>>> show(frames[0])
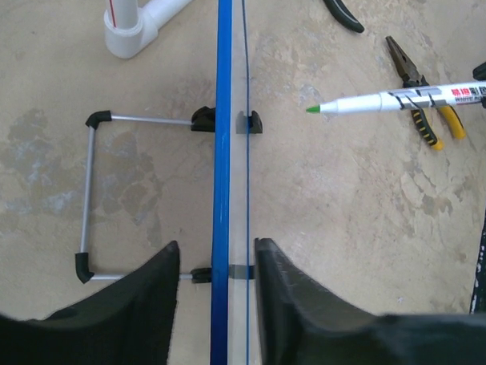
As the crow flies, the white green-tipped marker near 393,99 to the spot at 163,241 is 23.4 cm.
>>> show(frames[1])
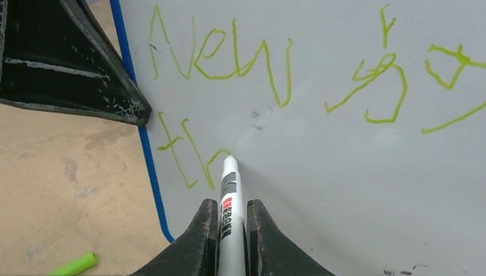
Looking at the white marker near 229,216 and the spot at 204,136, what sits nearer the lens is the white marker near 229,216.
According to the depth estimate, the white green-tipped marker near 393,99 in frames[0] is 16.9 cm from the camera.
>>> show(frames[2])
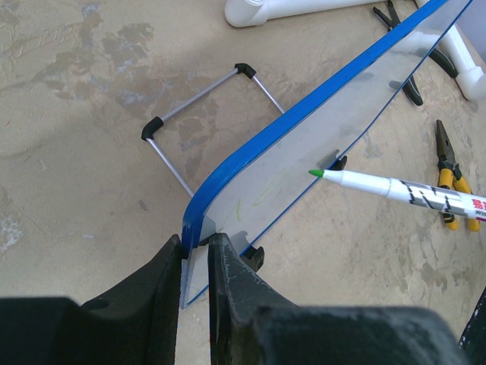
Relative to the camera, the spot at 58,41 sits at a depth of 29.5 cm.
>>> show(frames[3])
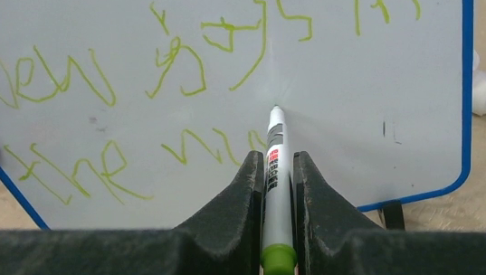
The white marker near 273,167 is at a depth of 13.7 cm.
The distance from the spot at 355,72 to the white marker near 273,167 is 8.5 cm.
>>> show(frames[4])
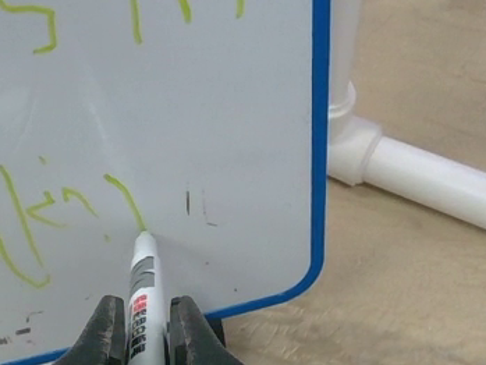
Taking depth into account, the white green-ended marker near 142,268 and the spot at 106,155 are 3.9 cm apart.
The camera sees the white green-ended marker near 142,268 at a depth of 17.9 cm.
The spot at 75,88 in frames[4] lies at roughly 17.6 cm from the camera.
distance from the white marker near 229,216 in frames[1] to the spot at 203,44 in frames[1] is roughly 10.1 cm
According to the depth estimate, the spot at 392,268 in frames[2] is 40.0 cm from the camera.
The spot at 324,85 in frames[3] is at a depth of 20.0 cm.
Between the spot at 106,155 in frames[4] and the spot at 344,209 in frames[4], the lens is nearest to the spot at 106,155 in frames[4].
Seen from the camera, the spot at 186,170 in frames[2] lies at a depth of 31.8 cm.
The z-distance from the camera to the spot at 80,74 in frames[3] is 21.7 cm.
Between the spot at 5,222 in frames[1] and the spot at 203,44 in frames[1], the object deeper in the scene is the spot at 5,222 in frames[1].
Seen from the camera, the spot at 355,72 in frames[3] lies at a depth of 19.4 cm.
